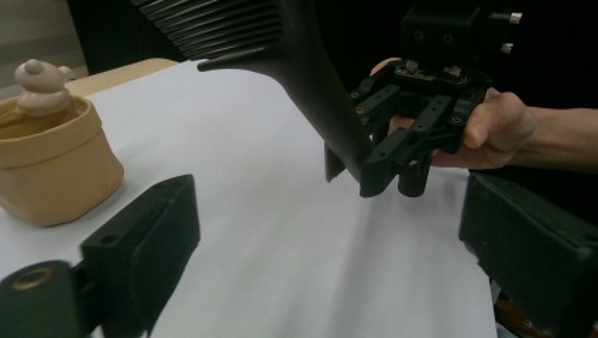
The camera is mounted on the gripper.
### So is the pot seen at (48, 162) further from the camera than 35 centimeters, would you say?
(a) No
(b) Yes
a

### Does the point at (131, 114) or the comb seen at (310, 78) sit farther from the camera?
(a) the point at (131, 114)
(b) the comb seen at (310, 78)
a

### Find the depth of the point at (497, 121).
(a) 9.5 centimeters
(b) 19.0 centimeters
b

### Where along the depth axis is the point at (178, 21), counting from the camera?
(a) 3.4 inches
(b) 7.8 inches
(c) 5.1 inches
a

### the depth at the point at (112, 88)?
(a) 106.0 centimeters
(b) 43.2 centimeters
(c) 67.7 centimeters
b

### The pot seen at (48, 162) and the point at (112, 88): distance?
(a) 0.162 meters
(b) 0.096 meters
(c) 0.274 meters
c

